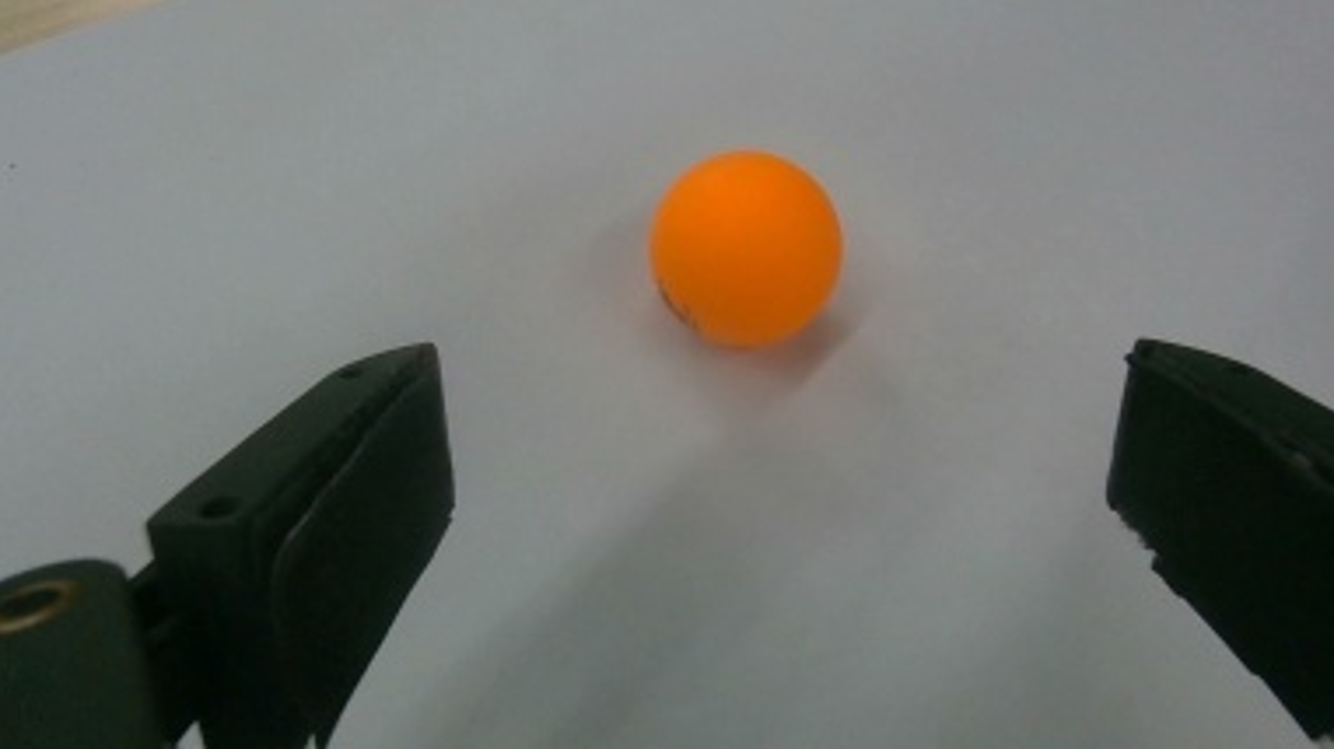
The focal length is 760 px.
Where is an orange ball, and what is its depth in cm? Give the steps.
Pixel: (747, 236)
Opposite edges: (747, 152), (747, 344)
Span in pixels = 344 - 152 = 192 px
Actual span ≈ 3.8 cm
Distance from the camera = focal length · actual span / span in pixels = 760 · 3.8 / 192 = 15.0 cm
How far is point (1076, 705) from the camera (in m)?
0.132
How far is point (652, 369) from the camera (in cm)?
16.6
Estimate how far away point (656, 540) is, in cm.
14.5
